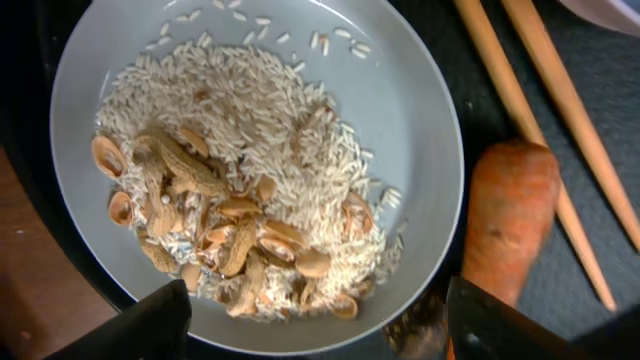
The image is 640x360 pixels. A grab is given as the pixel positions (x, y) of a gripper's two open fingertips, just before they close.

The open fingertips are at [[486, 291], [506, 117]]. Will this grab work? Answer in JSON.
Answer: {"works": true}

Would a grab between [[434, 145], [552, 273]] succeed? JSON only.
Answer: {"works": false, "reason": "blocked"}

